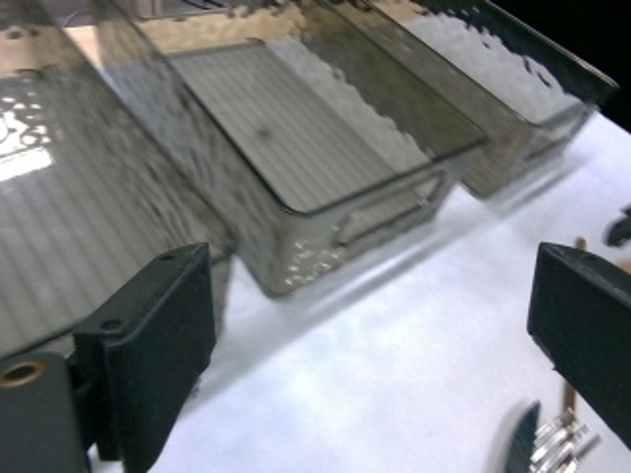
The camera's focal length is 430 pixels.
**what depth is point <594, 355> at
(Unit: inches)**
roughly 3.0 in

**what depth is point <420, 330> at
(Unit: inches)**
roughly 10.0 in

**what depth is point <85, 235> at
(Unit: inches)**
roughly 9.7 in

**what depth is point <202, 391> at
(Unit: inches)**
roughly 8.2 in

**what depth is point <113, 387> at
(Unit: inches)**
roughly 2.6 in

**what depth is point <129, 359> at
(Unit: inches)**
roughly 2.5 in

